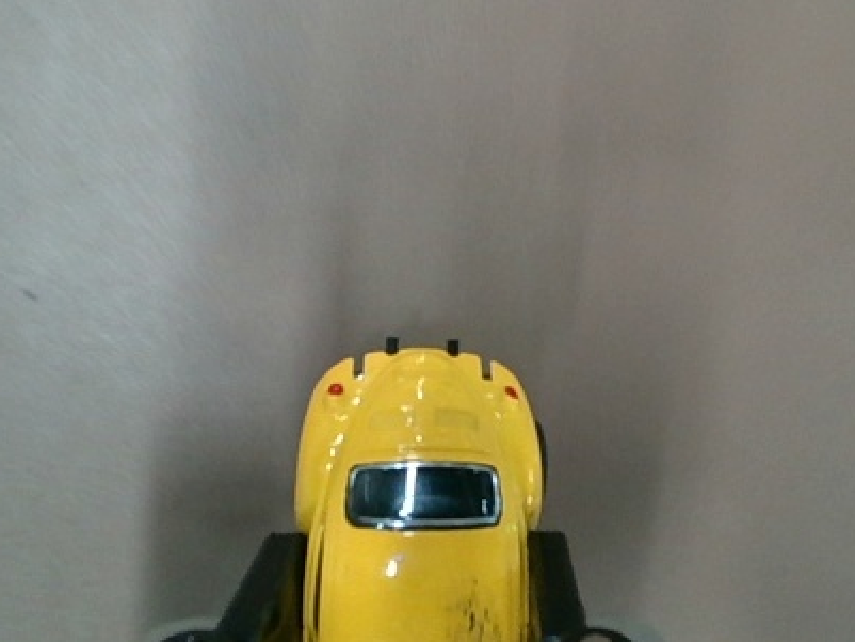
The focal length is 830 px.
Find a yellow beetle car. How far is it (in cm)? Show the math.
Location: (418, 500)
Endpoints: (307, 554), (524, 558)
Size in the image = √((524 − 307)² + (558 − 554)²) = 217 px
Physical size ≈ 3.9 cm
Depth = focal length × physical size ÷ size in the image = 830 × 3.9 ÷ 217 = 14.9 cm
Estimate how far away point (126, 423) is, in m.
0.18
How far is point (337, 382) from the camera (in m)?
0.16
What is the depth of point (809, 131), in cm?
21.7
